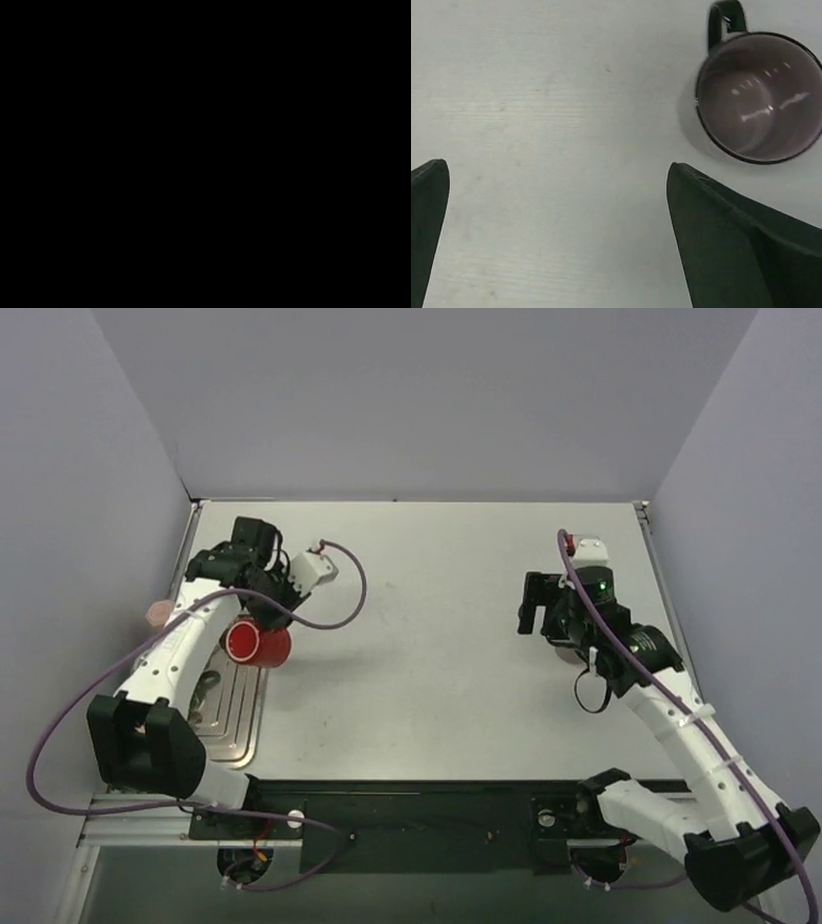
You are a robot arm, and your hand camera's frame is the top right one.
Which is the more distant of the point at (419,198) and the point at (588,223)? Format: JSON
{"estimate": "point at (588,223)"}
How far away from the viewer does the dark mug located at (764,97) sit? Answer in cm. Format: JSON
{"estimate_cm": 36}
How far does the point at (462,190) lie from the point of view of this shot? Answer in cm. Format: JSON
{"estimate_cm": 36}
